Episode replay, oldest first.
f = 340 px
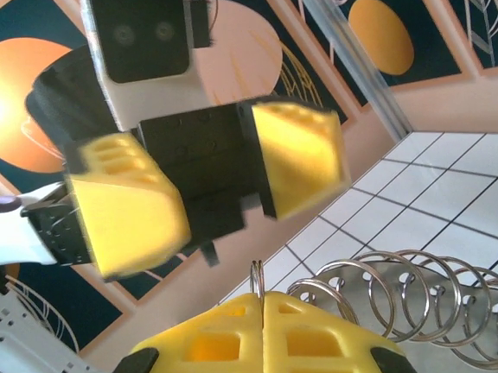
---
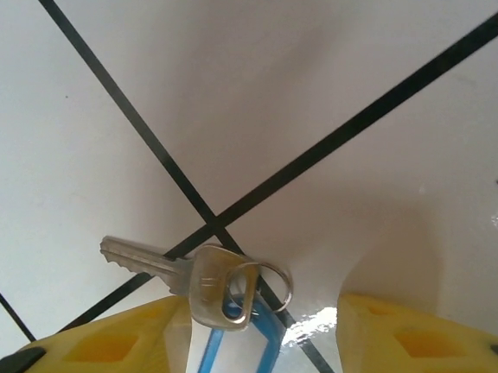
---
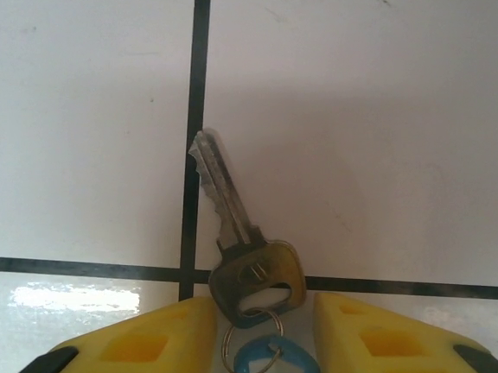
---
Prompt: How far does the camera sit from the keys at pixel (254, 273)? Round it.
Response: 9cm

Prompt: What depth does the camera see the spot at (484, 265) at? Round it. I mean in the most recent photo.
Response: 9cm

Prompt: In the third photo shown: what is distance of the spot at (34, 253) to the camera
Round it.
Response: 9cm

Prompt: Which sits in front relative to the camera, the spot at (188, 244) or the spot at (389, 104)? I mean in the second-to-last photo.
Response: The spot at (389, 104)

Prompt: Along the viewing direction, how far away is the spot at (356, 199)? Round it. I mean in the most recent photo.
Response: 9cm

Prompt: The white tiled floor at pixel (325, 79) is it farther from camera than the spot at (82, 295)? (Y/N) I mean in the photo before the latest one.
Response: N

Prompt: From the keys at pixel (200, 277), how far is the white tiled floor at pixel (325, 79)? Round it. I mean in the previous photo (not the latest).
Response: 6cm

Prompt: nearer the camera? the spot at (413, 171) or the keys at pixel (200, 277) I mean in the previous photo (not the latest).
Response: The spot at (413, 171)

